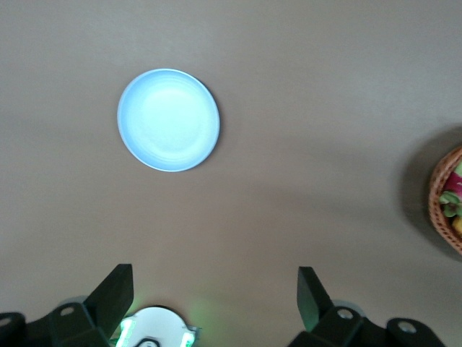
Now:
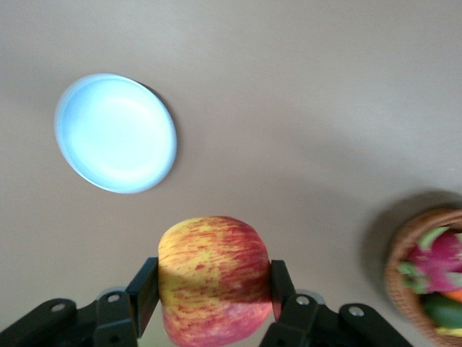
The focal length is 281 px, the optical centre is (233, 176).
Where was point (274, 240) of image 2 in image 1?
[317, 196]
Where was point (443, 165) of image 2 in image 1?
out of view
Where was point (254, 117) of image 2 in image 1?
[284, 85]
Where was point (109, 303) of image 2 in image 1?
on the gripper
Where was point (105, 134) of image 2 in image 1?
[157, 122]
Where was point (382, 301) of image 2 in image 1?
[429, 242]
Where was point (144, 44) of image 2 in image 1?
[183, 38]
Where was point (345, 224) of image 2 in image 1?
[381, 171]
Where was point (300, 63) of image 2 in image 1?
[318, 30]
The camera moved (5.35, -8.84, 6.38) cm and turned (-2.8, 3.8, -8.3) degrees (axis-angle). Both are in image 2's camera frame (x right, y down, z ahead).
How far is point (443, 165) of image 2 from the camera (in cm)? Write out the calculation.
Same point in image 1: out of view, so can't triangulate
Depth ≈ 48.9 cm
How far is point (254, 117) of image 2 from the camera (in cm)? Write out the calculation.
Same point in image 1: (284, 85)
Lens distortion: small
Without the rotation = (284, 85) rotated by (2.8, -3.8, 8.3) degrees = (279, 78)
Parallax in y = 78 − 117 = -39 px
Pixels from centre = 78 − 176 = -98 px
Depth = (focal length × move down − pixels from centre × move ahead) / parallax = (281 × (-8.84) − (-98) × 6.38) / (-39) = (-2484.04 − (-625.24)) / (-39) = -1858.8 / (-39) = 47.7 cm
